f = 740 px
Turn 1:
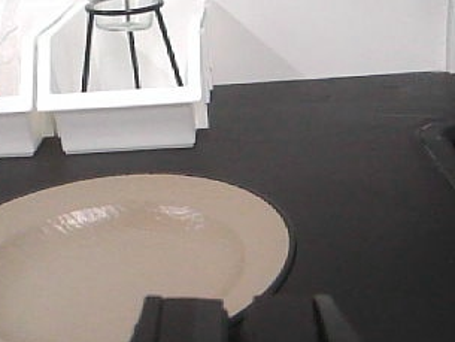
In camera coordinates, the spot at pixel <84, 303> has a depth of 44.1 cm.
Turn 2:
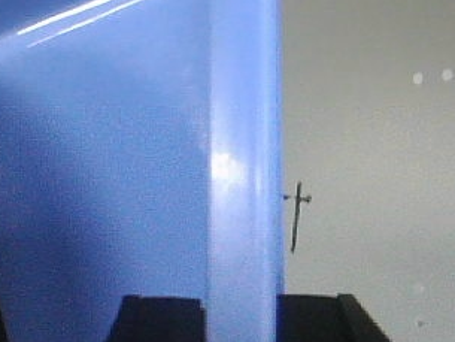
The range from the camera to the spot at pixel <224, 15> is 12.6 cm.
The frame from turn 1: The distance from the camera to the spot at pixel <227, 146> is 72.5 cm.
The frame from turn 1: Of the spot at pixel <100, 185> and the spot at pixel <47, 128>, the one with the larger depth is the spot at pixel <47, 128>.
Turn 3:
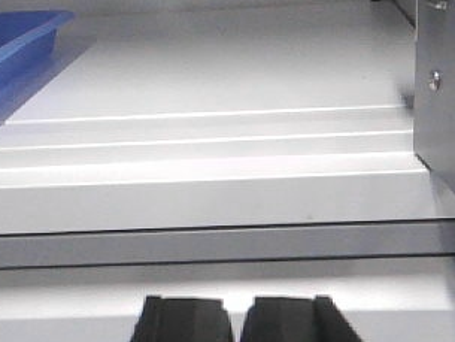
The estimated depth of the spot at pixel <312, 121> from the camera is 39.2 cm.
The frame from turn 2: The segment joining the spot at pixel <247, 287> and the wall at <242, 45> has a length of 4.2 cm.
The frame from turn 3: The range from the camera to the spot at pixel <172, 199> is 33.8 cm.
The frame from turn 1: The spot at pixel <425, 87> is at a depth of 84.6 cm.
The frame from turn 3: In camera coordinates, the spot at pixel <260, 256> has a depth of 35.1 cm.
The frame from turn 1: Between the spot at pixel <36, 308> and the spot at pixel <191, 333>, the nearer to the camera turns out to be the spot at pixel <191, 333>.
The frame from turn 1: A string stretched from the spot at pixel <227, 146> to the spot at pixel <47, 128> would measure 18.8 cm.
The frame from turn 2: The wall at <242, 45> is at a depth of 12.3 cm.
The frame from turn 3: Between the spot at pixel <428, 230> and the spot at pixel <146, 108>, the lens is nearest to the spot at pixel <428, 230>.
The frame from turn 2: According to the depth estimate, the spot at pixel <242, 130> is 11.8 cm from the camera.
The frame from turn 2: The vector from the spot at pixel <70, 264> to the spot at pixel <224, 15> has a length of 10.5 cm.
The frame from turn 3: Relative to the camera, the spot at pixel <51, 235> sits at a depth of 35.3 cm.
